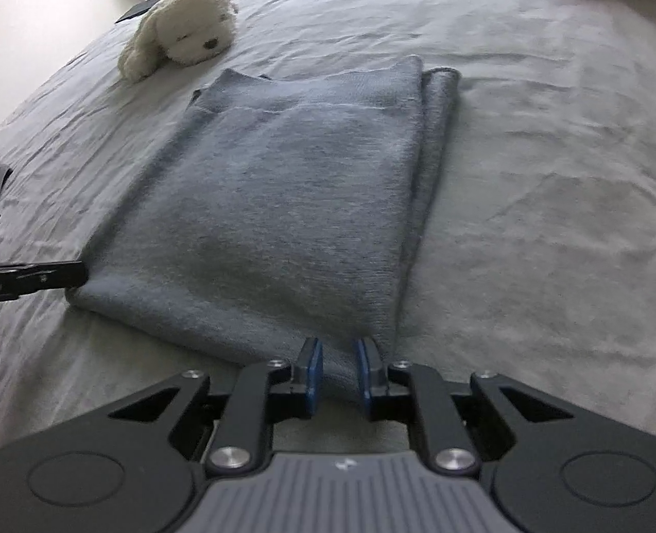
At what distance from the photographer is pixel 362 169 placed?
0.227 meters

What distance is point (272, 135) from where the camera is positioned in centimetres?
26.9

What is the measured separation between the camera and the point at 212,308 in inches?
7.76

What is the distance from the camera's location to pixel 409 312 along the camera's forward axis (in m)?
0.184

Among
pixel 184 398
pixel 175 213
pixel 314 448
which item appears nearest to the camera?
pixel 184 398

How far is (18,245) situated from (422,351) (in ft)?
1.463

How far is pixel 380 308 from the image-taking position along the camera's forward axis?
171 mm

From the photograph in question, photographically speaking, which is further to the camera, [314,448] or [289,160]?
[289,160]

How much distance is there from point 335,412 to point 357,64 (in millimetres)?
336

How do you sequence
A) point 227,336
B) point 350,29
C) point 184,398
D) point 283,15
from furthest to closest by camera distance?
point 283,15, point 350,29, point 227,336, point 184,398

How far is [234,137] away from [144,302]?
147mm

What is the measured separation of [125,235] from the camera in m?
0.256

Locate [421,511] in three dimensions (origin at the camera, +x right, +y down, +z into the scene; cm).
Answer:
(1.3, 3.5, 4.5)

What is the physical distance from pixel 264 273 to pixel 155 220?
10.9cm

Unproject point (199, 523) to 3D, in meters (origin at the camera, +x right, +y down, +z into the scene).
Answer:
(-0.018, 0.036, 0.043)

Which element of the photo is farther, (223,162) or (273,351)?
(223,162)

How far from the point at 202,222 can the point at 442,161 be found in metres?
0.162

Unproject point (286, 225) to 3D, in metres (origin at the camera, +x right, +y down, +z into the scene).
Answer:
(-0.023, -0.023, 0.212)

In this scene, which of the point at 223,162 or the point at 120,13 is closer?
the point at 223,162

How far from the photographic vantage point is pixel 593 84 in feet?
0.829

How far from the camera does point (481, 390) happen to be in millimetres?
80

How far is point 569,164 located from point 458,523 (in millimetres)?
245

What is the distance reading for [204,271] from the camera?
21.1 centimetres
